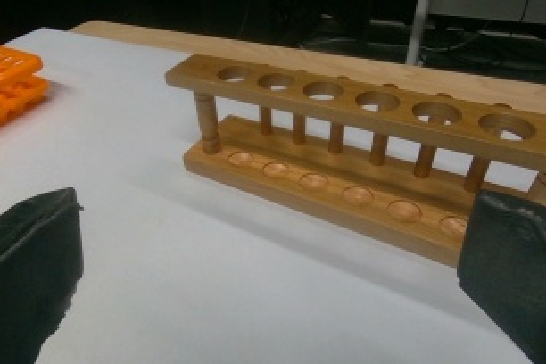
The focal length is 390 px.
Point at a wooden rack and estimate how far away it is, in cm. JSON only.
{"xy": [395, 198], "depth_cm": 24.7}
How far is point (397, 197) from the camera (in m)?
0.25
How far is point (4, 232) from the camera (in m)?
0.07
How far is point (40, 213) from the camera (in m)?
0.07
